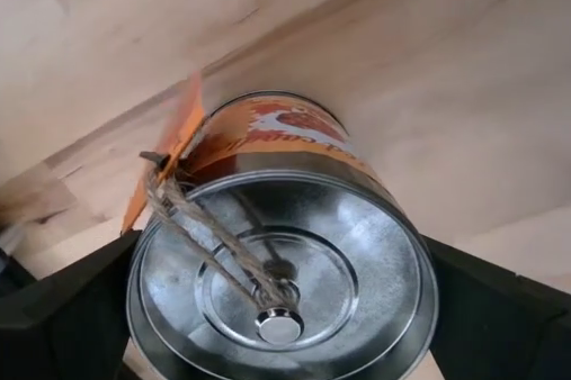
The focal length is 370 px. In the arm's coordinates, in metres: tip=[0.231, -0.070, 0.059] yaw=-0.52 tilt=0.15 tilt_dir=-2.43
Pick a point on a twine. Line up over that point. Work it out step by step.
Twine: at (216, 234)
Where the gripper would land: (274, 250)
Gap right in the picture ~ -0.014 m
Gap up in the picture ~ 0.021 m
Picture right, in the arm's axes = (cos(yaw), sin(yaw)) = (cos(-0.52), sin(-0.52)) = (0.868, -0.497)
Picture up, in the arm's axes = (-sin(yaw), cos(yaw)) = (0.497, 0.868)
Move = gap right * picture right + gap up * picture up = -0.014 * (0.868, -0.497) + 0.021 * (0.497, 0.868) = (-0.002, 0.025) m
New position = tip + move = (0.231, -0.070) + (-0.002, 0.025) = (0.229, -0.045) m
Distance to move = sqrt((-0.002)**2 + 0.025**2) = 0.025 m
Lined up to begin with (within 0.02 m)? 0.025 >= 0.02, so no
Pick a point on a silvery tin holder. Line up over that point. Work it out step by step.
Silvery tin holder: at (286, 285)
Where the gripper would land: (274, 250)
Gap right in the picture ~ 0.002 m
Gap up in the picture ~ 0.007 m, ignoring height (the point only appears below the landing spot because of the viewpoint)
Picture right, in the arm's axes = (cos(yaw), sin(yaw)) = (cos(-0.52), sin(-0.52)) = (0.868, -0.497)
Picture up, in the arm's axes = (-sin(yaw), cos(yaw)) = (0.497, 0.868)
Move = gap right * picture right + gap up * picture up = 0.002 * (0.868, -0.497) + 0.007 * (0.497, 0.868) = (0.005, 0.005) m
New position = tip + move = (0.231, -0.070) + (0.005, 0.005) = (0.236, -0.065) m
Distance to move = sqrt(0.005**2 + 0.005**2) = 0.007 m
Lined up to begin with (within 0.02 m)? 0.007 < 0.02, so yes
